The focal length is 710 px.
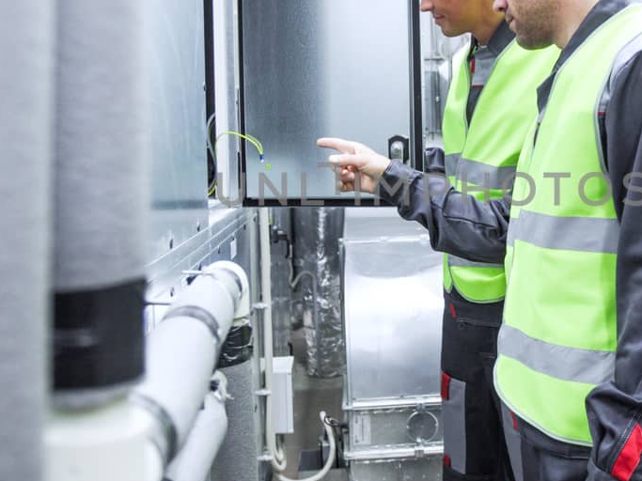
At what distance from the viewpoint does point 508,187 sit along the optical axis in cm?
128

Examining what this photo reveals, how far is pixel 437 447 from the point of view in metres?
1.96

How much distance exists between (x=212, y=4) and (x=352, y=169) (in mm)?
495

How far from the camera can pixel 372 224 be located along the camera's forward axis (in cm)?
217

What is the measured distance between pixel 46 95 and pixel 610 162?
0.75 meters

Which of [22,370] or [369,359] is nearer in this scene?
[22,370]

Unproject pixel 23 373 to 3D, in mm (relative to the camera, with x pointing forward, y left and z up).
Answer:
(248, 92, -41)

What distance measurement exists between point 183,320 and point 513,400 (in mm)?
596

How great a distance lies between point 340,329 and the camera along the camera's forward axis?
9.78 feet

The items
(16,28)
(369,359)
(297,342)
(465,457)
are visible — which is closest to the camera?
(16,28)

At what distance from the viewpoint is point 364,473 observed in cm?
200

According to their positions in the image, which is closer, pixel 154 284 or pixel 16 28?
pixel 16 28

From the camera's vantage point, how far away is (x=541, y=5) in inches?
39.9

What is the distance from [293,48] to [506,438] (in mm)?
845

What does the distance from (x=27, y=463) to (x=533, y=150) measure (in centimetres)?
88

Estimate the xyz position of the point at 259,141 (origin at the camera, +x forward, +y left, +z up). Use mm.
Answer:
(1478, 116, 206)

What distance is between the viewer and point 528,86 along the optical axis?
1.21m

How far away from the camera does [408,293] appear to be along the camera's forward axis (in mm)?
2018

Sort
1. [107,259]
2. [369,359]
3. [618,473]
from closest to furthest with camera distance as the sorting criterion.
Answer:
[107,259] < [618,473] < [369,359]

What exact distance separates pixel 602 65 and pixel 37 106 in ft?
2.62

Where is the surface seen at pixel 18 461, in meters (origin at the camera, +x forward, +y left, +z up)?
(0.25, 0.09, -0.07)

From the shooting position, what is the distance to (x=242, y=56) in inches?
57.4

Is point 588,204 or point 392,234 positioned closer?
point 588,204
